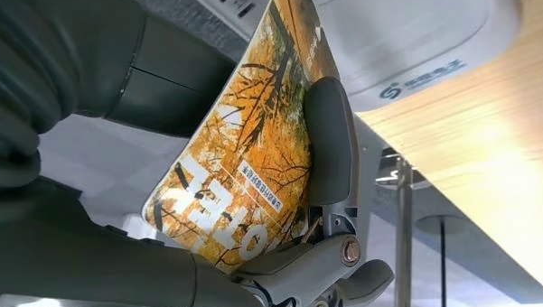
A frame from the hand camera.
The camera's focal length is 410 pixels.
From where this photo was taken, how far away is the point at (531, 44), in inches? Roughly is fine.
7 in

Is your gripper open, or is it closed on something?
Closed on something

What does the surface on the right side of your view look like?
It is a light wood-grain tabletop.

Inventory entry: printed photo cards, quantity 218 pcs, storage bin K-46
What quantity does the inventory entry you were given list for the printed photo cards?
218 pcs

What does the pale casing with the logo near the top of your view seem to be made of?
It seems to be made of plastic.

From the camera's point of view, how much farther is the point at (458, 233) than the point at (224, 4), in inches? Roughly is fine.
80 in

